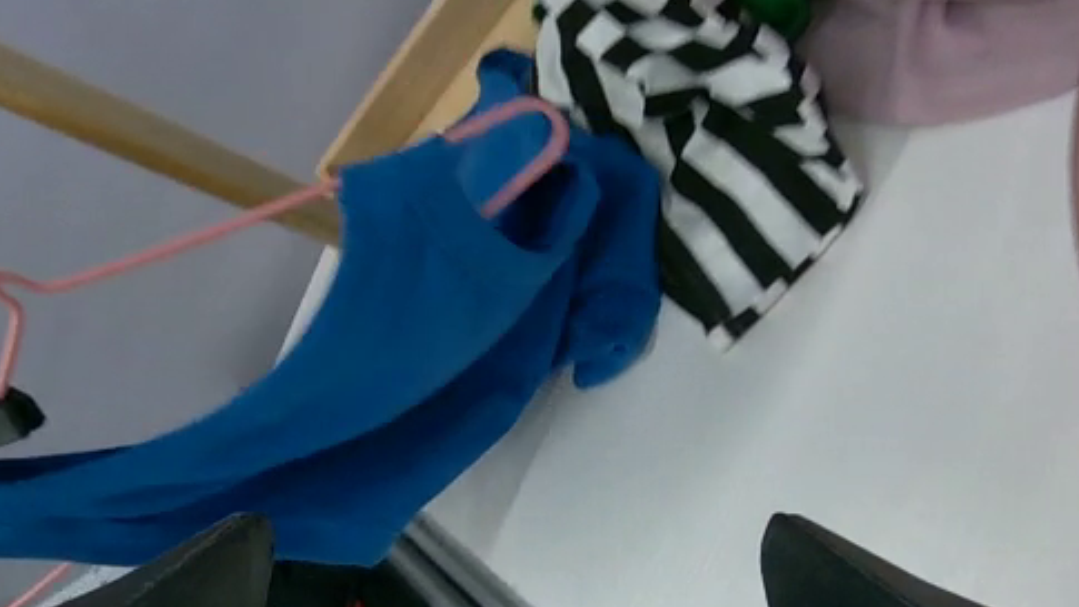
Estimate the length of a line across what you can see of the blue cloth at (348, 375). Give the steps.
True span ≈ 34.4 cm
Edge pixels: (107, 562), (635, 154)
Span in the image = sqrt((635 - 107)^2 + (562 - 154)^2) = 667 px
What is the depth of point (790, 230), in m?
0.450
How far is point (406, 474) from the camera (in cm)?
48.2
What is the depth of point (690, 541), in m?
0.451
